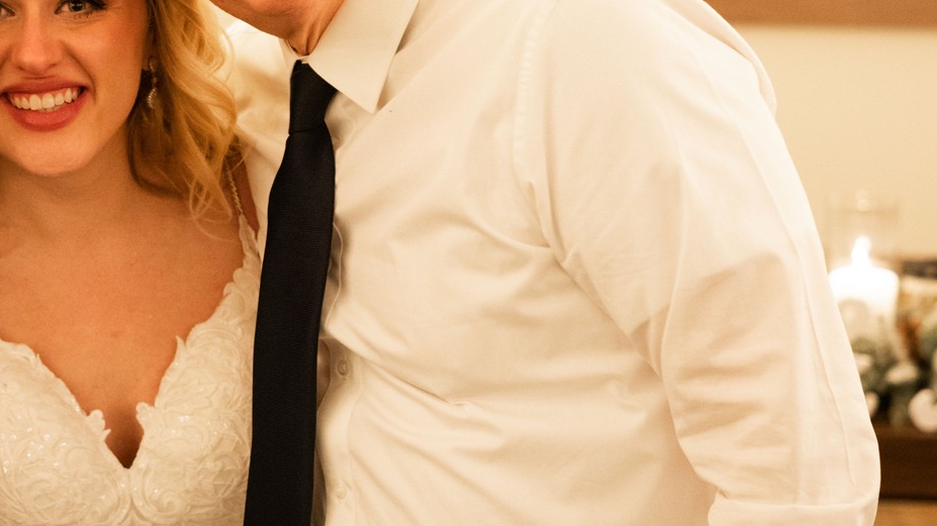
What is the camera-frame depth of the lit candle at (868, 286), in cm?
260.5
